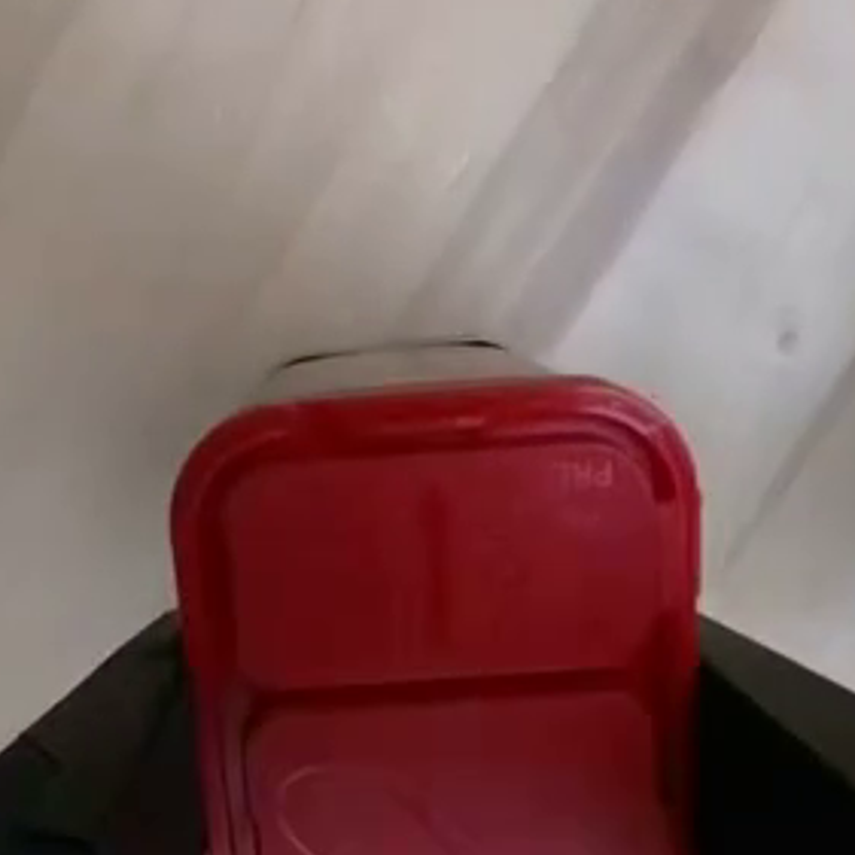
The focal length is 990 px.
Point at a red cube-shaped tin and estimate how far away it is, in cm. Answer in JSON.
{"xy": [439, 512], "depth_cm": 8.4}
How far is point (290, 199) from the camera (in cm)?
16.1
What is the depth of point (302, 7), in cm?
15.5
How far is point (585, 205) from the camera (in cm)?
16.1
